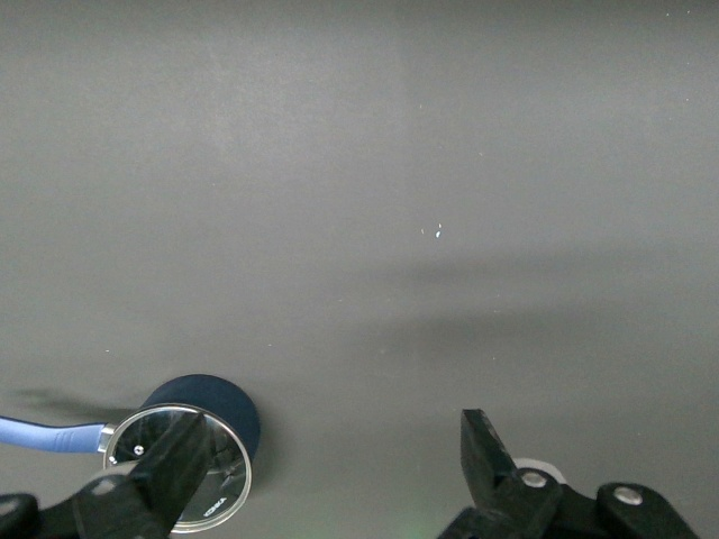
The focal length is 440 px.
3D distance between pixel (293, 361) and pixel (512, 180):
35.1 centimetres.
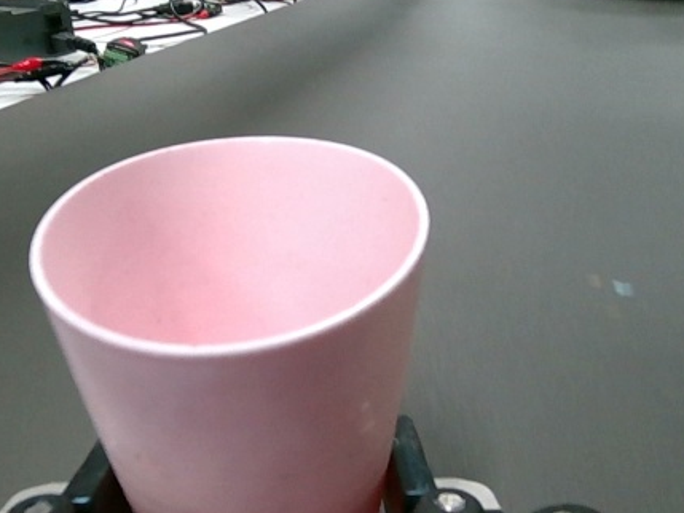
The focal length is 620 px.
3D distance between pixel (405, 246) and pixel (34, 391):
14.1 centimetres.
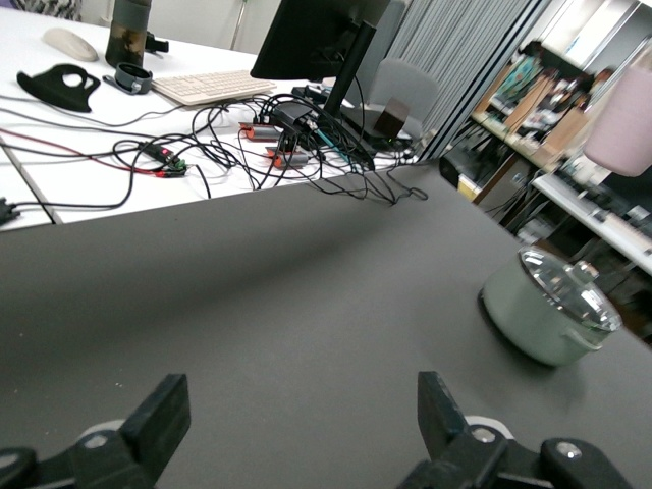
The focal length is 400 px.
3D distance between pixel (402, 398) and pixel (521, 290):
36.5 centimetres.
